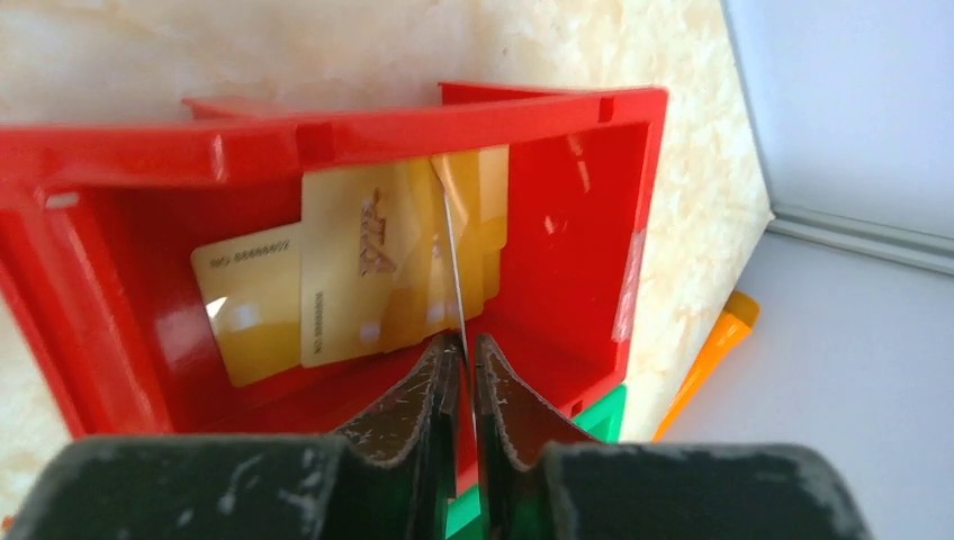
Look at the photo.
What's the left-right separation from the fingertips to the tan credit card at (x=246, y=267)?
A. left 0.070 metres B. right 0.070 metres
A
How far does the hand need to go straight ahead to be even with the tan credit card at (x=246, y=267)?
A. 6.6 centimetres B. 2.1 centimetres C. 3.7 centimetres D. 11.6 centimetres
B
